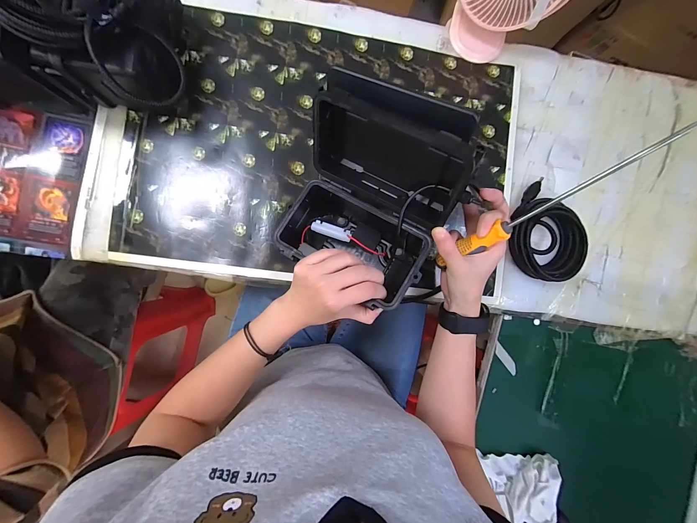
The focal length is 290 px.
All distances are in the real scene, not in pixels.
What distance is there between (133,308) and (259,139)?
461mm

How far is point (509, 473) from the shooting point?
45.0 cm

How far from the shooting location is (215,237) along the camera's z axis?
1.413 ft

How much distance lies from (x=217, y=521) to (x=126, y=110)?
1.660 ft

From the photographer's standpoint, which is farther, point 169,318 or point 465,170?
point 169,318

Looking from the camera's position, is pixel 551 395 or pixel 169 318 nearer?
pixel 551 395

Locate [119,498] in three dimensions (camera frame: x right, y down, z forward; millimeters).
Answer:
(-165, 170, 212)

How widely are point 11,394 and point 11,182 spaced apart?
11.96 inches

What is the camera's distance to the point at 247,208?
43.5 cm

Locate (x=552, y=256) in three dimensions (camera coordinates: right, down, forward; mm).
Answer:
(320, -8, 460)

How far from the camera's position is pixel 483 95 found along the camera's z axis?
1.545 feet

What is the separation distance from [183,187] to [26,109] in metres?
0.228

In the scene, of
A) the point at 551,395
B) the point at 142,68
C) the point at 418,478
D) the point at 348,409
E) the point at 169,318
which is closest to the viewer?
the point at 418,478

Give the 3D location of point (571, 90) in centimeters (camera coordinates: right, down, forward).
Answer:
(36.8, -28.2, 48.5)

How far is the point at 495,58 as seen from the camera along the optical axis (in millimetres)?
481

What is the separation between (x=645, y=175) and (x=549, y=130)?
17.6 centimetres

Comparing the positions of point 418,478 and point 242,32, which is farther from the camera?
point 242,32

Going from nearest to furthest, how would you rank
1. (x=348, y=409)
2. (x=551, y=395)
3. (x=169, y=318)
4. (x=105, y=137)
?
(x=348, y=409) < (x=105, y=137) < (x=551, y=395) < (x=169, y=318)

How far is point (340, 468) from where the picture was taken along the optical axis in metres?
0.223

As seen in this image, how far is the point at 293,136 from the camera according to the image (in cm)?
44.3

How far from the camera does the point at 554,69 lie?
484 millimetres

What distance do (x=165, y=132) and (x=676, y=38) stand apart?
1600 mm

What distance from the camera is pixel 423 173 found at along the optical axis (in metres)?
0.335
